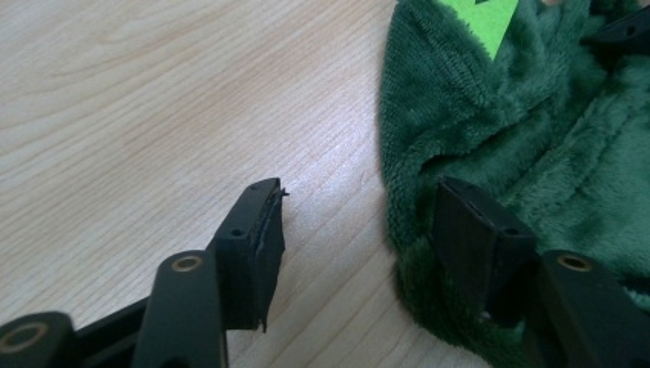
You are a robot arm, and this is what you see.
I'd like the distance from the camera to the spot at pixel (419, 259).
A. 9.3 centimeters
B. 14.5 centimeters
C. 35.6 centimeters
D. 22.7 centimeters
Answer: A
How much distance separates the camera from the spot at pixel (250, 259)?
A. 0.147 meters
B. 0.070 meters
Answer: B
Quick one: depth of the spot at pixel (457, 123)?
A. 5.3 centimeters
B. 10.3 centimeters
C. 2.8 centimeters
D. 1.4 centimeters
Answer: B
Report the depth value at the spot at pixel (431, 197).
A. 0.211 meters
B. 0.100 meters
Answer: B
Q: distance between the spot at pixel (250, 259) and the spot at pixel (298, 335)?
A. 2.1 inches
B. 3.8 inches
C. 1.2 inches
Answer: A
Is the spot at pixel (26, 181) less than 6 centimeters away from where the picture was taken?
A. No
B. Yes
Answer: A
